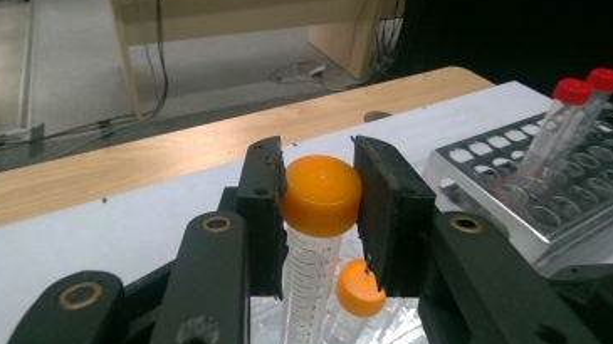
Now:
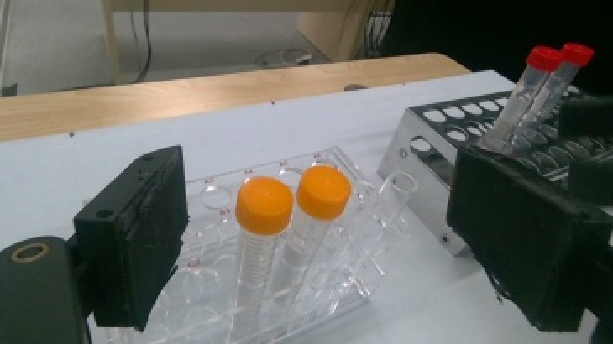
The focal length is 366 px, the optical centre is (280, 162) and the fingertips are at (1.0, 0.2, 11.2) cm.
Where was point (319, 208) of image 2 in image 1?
[356, 305]
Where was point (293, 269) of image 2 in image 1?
out of view
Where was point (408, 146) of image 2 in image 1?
[437, 187]
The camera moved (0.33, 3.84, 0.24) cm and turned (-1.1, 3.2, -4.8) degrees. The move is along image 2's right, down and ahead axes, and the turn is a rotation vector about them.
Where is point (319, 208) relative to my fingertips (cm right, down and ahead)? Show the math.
In image 1: (356, 305)
Lens distortion: small
Without the rotation = (356, 305) rotated by (1.1, -3.2, 4.8) degrees = (323, 301)
Parallax in y = 301 - 208 = 93 px
Pixels from centre = 301 - 162 = 139 px
Depth = (focal length * move down - pixels from centre * move ahead) / parallax = (366 * 3.84 - 139 * 0.24) / 93 = (1405.44 - 33.36) / 93 = 1372.08 / 93 = 14.8 cm
Right of the camera = (x - centre x) * depth / focal length = (319 - 280) * 14.8 / 366 = 1.6 cm
Down from the camera = (y - centre y) * depth / focal length = (208 - 162) * 14.8 / 366 = 1.9 cm
Offset = (right, down, depth) - fingertips = (1.6, 1.9, 14.8) - (1.0, 0.2, 11.2) = (0.6, 1.7, 3.6) cm
Would the fingertips close on that exact spot? no
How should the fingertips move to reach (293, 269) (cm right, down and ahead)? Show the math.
In image 1: out of view, so can't triangulate
Depth by eye ~ 17.3 cm
Right of the camera = (x - centre x) * depth / focal length = (293 - 280) * 17.3 / 366 = 0.6 cm
Down from the camera = (y - centre y) * depth / focal length = (269 - 162) * 17.3 / 366 = 5.1 cm
Offset = (right, down, depth) - fingertips = (0.6, 5.1, 17.3) - (1.0, 0.2, 11.2) = (-0.4, 4.9, 6.1) cm
Would the fingertips close on that exact spot? no
